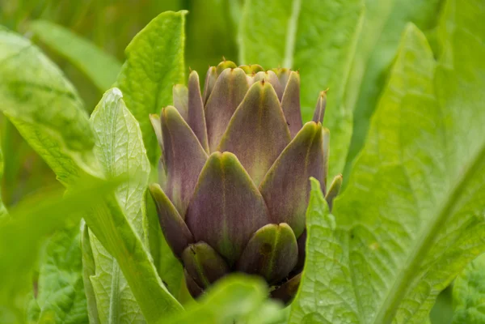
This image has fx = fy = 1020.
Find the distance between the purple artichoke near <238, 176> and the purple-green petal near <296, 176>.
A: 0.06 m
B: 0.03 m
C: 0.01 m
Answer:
B
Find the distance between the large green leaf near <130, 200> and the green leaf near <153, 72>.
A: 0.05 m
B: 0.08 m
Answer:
B
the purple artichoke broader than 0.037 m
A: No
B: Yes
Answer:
B
